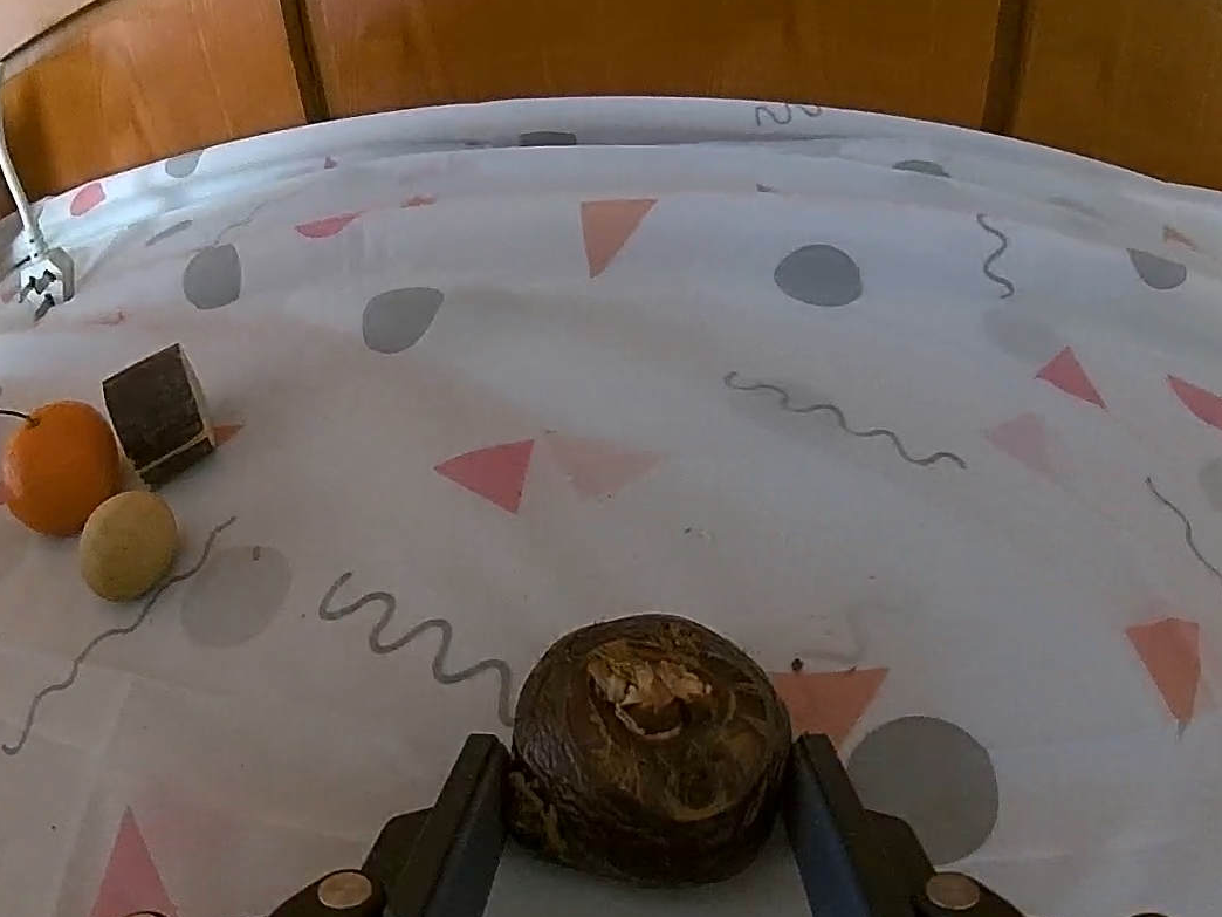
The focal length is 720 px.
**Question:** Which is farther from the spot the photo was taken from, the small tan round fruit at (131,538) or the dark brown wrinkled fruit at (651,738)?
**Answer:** The small tan round fruit.

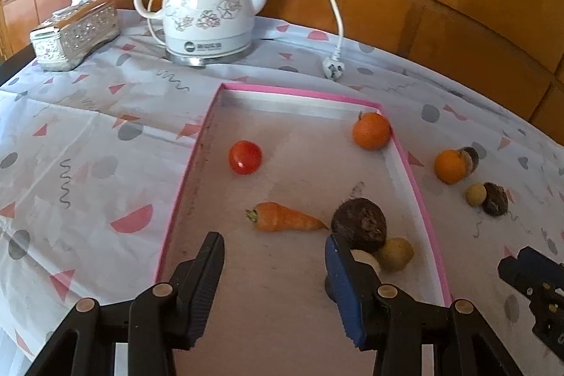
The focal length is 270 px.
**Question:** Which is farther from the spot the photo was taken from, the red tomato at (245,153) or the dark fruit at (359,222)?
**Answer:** The red tomato.

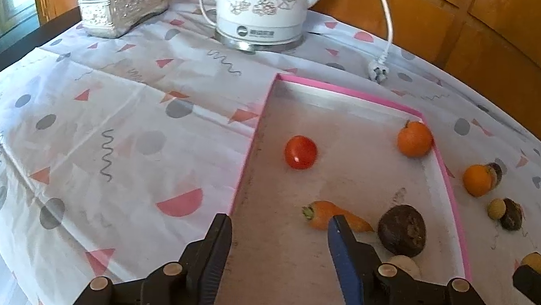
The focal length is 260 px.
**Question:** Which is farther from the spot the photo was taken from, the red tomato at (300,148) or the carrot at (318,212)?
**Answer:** The red tomato.

